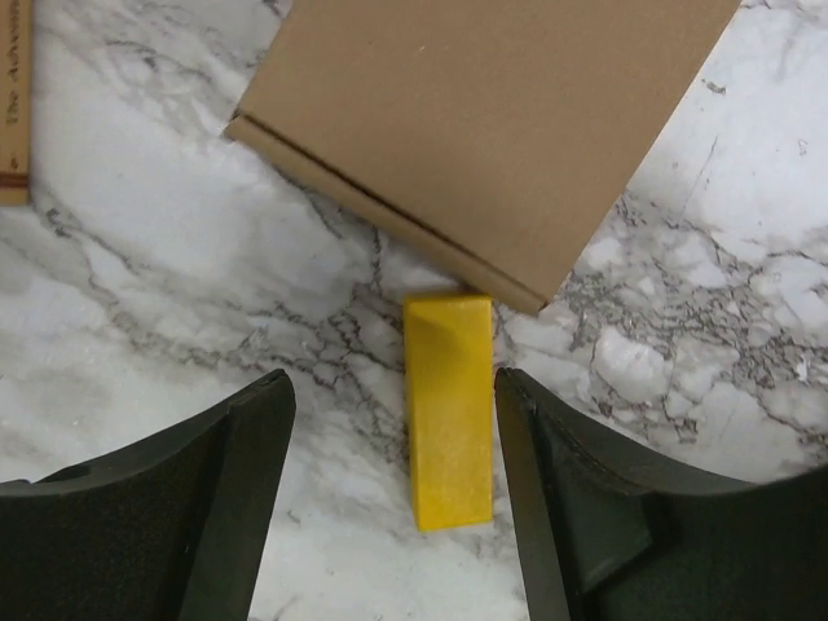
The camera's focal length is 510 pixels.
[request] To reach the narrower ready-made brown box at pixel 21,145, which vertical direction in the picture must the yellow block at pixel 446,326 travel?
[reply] up
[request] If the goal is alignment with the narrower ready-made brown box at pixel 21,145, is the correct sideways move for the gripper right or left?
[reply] left
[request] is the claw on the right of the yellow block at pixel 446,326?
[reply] nope
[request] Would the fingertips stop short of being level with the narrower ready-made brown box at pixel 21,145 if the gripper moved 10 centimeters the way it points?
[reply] nope
